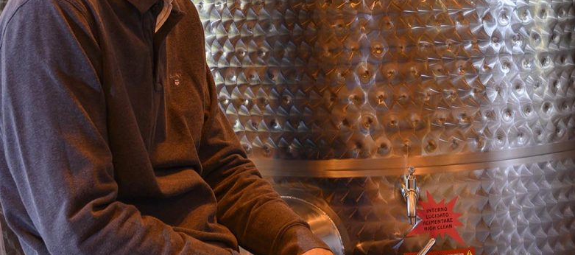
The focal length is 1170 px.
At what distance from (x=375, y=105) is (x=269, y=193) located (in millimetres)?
574

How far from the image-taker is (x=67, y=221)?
6.03ft

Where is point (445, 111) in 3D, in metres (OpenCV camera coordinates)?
(0.38, -0.04, 2.82)

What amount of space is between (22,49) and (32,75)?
5cm

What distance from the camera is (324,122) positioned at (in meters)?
2.86

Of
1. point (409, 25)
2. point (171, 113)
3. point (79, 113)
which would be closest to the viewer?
point (79, 113)

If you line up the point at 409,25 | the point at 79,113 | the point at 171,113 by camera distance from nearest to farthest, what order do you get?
the point at 79,113, the point at 171,113, the point at 409,25

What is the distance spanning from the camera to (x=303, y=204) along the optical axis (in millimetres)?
2904

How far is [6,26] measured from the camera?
75.2 inches

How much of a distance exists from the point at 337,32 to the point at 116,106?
3.13 feet

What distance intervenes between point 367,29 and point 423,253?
0.57 metres

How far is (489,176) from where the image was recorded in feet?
9.41

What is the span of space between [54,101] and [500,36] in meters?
1.31

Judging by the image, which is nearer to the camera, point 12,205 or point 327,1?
point 12,205

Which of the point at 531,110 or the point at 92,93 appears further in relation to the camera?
the point at 531,110

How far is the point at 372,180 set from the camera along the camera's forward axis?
2862mm

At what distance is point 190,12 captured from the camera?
2.35 m

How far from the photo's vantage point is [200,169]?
2.27 meters

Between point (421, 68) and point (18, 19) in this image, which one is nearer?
point (18, 19)

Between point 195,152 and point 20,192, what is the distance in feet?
1.29

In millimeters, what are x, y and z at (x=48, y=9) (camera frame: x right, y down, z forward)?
(-375, -187, 1875)

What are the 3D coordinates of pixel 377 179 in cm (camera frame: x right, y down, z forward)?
(22, 13, 286)

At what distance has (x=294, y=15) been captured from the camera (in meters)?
2.83
